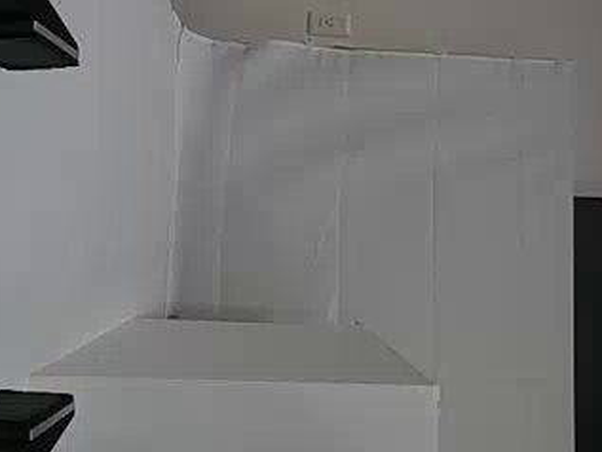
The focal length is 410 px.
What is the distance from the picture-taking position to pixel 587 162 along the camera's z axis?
46.64 inches

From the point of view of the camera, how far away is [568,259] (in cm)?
106.1

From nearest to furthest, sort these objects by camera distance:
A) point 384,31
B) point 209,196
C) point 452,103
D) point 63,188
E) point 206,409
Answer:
point 206,409, point 63,188, point 209,196, point 452,103, point 384,31

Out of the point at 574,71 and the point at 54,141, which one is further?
the point at 574,71

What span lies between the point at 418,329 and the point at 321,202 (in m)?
0.390

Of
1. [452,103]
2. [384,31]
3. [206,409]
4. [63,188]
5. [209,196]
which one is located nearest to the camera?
[206,409]

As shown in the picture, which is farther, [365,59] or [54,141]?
[365,59]

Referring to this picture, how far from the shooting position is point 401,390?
41.0 cm

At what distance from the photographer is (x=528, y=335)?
1.035 m

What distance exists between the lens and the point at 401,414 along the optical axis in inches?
16.11

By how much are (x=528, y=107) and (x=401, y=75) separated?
0.340 meters

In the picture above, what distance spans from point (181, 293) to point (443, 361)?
65.5cm

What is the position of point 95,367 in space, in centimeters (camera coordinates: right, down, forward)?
(-21.6, 14.9, 41.7)

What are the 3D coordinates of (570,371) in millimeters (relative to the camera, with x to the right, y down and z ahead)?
(667, 360, 1040)

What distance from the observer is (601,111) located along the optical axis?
1.204 m

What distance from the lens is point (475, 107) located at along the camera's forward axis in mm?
1067

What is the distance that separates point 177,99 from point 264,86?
0.219 meters

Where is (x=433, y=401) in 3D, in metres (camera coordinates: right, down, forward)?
(0.132, 0.175, 0.413)

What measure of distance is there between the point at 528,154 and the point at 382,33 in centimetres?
52.4

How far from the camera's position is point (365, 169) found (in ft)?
3.379

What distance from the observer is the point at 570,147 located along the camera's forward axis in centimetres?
108.3

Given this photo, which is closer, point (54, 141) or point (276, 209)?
point (54, 141)

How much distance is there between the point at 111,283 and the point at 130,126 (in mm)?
256
